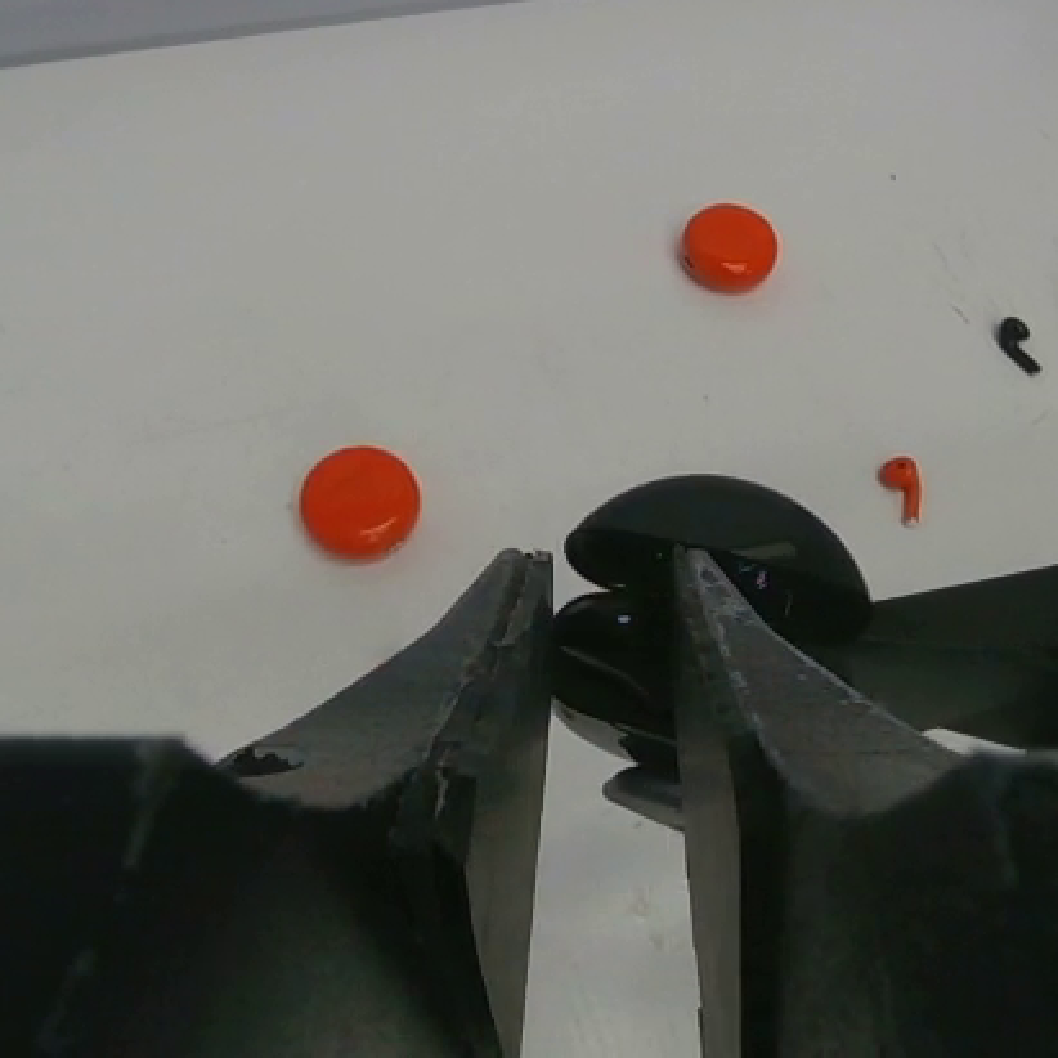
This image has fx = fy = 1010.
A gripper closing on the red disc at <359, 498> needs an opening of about 47 mm.
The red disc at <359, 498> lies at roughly 414 mm from the camera.
